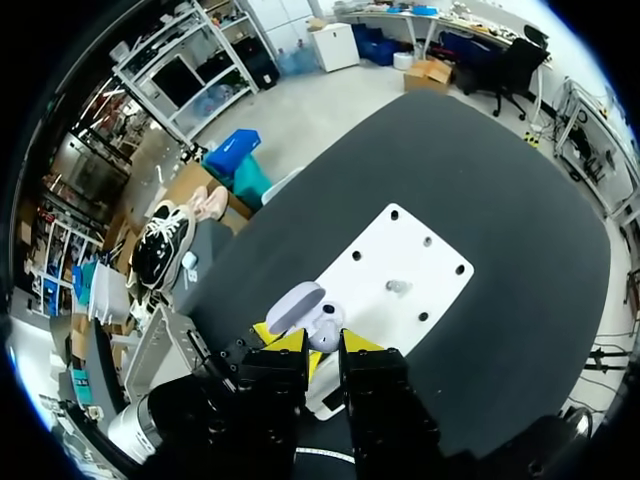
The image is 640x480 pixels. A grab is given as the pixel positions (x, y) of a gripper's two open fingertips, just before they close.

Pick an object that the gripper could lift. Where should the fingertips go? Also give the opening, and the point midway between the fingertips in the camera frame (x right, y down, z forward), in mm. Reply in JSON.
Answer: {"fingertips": [[382, 292], [406, 281]], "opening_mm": 34, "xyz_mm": [89, 46, 256]}

